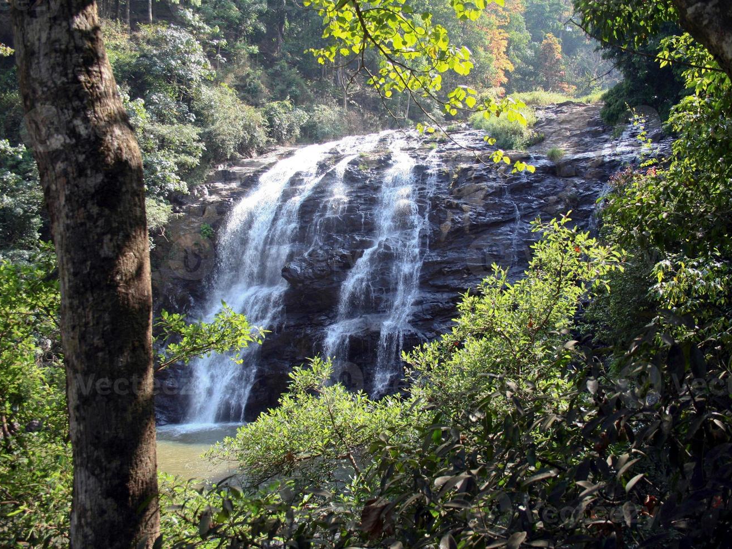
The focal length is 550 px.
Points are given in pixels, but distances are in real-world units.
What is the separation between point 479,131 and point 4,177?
1651cm

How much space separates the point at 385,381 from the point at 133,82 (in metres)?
16.2

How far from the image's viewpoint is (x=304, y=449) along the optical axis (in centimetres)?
400

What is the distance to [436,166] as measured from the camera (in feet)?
57.5

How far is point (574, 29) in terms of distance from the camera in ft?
147

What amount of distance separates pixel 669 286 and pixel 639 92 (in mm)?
14073

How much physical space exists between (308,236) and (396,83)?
1269 centimetres

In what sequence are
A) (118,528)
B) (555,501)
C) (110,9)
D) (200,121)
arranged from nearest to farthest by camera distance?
(555,501) → (118,528) → (200,121) → (110,9)

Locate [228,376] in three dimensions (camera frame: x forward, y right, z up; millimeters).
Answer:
(14009, -3459, -2555)

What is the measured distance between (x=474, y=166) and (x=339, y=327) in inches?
268

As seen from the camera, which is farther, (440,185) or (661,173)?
(440,185)

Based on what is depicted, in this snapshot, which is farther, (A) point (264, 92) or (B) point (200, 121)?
(A) point (264, 92)

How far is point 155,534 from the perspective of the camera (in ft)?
7.33

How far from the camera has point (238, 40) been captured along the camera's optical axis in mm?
30582

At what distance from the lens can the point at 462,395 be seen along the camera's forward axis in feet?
11.9

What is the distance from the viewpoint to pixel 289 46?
103 feet

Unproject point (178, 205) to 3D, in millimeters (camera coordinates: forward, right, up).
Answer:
(18845, -6325, 2335)

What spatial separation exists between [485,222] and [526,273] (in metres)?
10.5

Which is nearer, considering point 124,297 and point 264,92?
point 124,297

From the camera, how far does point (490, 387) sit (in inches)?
121

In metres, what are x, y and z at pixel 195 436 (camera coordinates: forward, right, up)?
(12.09, -3.69, -3.50)

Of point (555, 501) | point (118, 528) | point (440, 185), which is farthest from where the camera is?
point (440, 185)

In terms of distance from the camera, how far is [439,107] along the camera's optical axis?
29.4m
